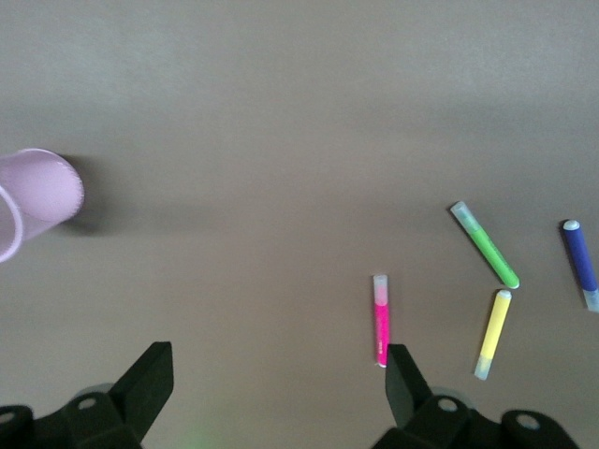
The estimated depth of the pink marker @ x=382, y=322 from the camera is forty-five centimetres.
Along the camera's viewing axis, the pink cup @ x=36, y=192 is thirty-three centimetres out.
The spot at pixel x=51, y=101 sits thirty-six centimetres from the camera.
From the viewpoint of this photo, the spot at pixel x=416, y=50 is thirty-four centimetres away.
